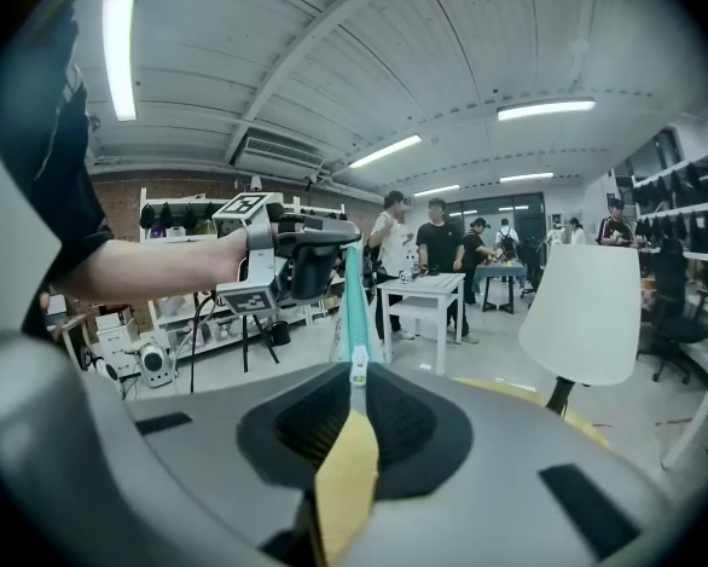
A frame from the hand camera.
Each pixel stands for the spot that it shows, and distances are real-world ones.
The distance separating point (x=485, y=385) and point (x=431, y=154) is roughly 3.96 m.
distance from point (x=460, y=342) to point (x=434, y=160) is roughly 3.57 m
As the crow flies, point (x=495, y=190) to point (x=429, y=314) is 5.26 m.
